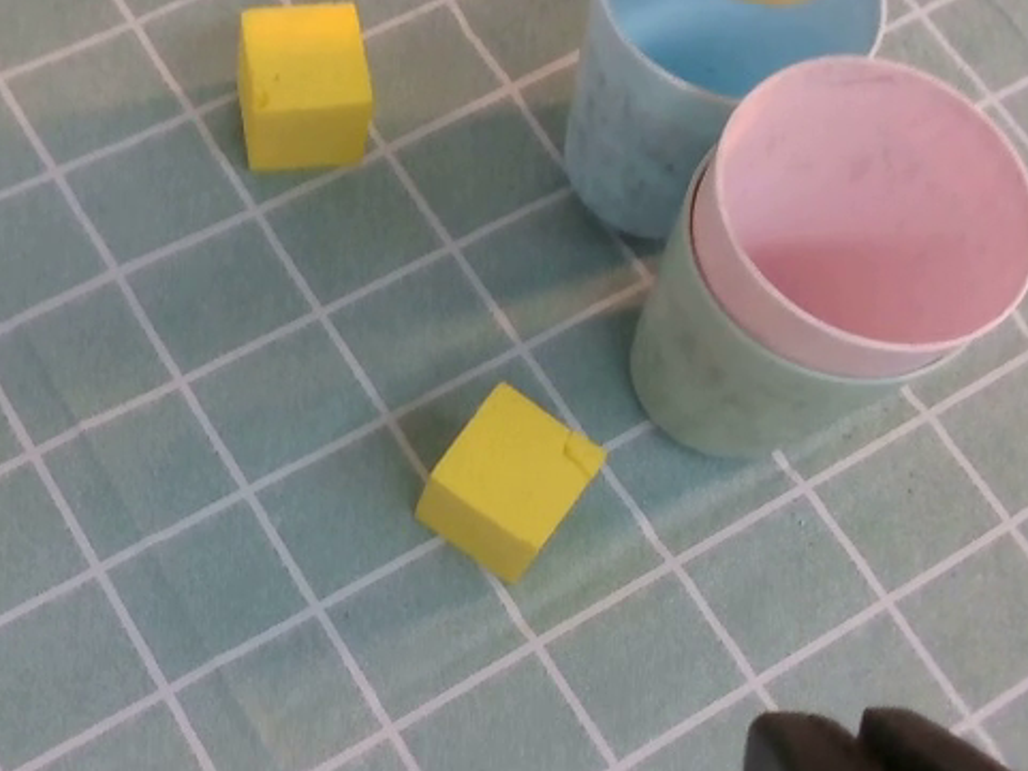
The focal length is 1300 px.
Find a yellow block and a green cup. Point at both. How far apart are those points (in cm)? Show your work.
Yellow block: at (511, 481), depth ≈ 34.0 cm
Green cup: at (738, 383), depth ≈ 32.5 cm
Difference in the image plane ≈ 6.0 cm
Depth difference = 34.0 − 32.5 = 1.5 cm
Total distance = √(difference in the image plane² + depth difference²) = √(6.0² + 1.5²) = 6.2 cm
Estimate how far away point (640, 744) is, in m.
0.356
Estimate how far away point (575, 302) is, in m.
0.402
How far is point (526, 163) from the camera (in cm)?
41.8
